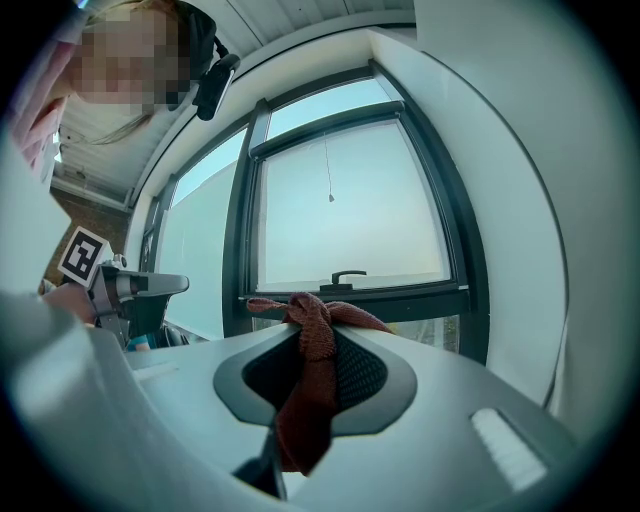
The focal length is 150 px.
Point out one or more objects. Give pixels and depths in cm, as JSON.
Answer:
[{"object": "cloth", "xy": [312, 344], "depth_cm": 8.7}]

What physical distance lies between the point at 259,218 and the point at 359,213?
49.4 centimetres

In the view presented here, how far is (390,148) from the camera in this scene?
56.7cm

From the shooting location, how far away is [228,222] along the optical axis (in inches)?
26.40

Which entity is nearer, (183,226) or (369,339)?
(369,339)

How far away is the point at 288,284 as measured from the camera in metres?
0.627

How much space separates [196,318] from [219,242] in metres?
0.588

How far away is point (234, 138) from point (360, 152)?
3.956 ft

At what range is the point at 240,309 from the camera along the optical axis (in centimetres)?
60.6

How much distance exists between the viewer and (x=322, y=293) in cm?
50.8

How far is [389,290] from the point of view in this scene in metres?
0.434

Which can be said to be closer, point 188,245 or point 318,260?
point 318,260

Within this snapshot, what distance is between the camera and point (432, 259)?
0.455 m

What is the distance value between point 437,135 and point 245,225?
88.5 cm

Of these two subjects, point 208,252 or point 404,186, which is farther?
point 208,252

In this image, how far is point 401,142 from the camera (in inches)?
21.70

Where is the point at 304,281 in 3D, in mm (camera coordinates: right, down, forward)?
(-62, 123, 603)

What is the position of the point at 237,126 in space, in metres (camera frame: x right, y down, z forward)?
(-0.762, -1.156, 1.063)
